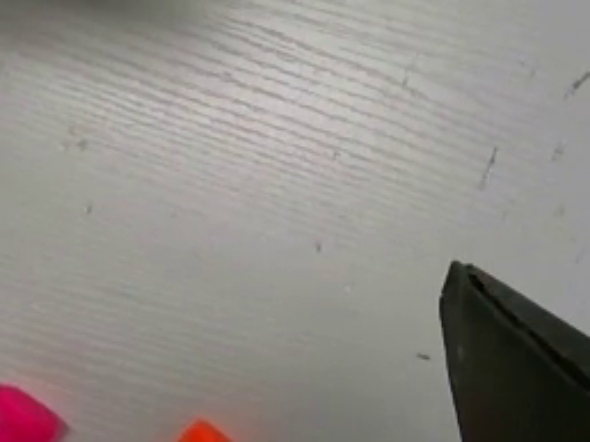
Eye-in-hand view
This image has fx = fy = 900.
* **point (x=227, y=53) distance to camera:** 31.5cm
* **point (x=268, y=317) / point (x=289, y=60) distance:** 9.0cm
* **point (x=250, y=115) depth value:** 31.5cm
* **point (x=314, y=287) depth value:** 31.5cm
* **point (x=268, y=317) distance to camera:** 31.4cm
